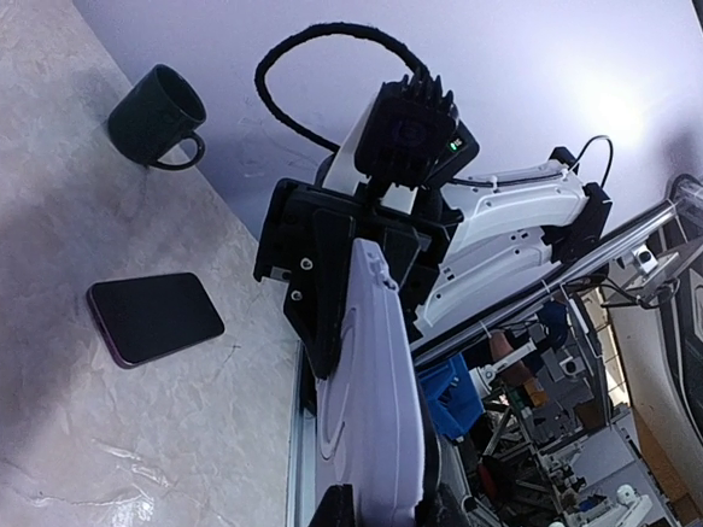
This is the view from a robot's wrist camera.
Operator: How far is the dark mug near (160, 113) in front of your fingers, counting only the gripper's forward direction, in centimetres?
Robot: 35.8 centimetres
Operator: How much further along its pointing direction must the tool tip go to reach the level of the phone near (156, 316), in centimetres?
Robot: 21.9 centimetres
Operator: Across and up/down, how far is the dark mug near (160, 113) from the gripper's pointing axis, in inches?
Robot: 9.0 inches left; 3.4 inches up
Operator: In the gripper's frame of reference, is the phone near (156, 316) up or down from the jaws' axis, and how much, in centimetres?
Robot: 7.4 centimetres down
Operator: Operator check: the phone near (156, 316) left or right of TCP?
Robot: left
